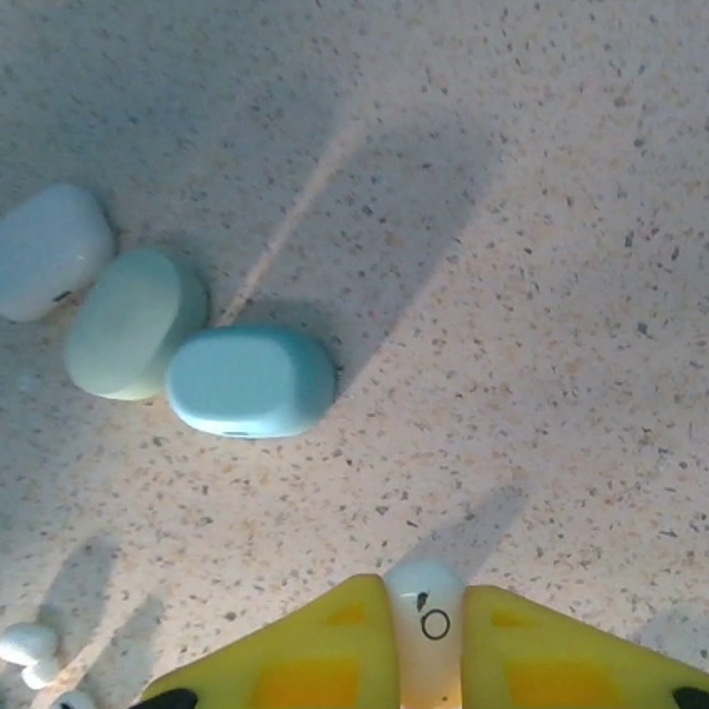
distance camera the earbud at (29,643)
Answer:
approximately 24.8 cm
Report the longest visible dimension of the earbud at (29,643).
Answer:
approximately 2.5 cm
